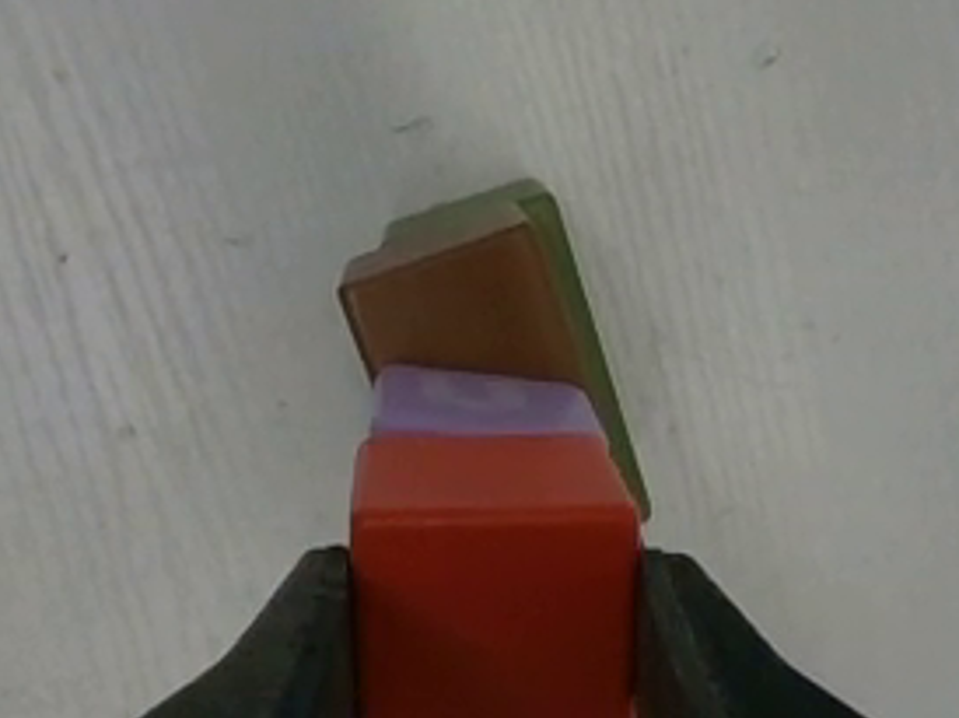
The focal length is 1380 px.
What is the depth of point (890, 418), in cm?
26.7
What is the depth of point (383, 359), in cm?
19.8
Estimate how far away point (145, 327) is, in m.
0.253
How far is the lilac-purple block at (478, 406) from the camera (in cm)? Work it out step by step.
Actual size ≈ 2.9 cm
Edge pixels: (372, 400), (595, 414)
Size in pixels = √((595 − 372)² + (414 − 400)²) = 223 px
Distance = focal length × actual size ÷ size in pixels = 1380 × 2.9 ÷ 223 = 17.9 cm
